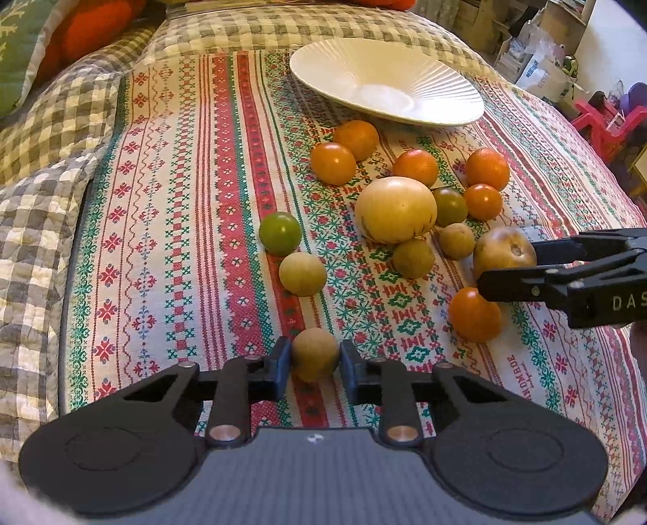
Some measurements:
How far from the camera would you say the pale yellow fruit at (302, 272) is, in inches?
6.9 in
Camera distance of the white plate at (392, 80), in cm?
30.8 cm
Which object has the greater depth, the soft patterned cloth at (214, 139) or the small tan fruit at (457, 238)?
The soft patterned cloth
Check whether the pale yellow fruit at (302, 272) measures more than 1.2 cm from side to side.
Yes
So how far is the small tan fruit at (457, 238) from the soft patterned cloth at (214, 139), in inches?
9.0 in
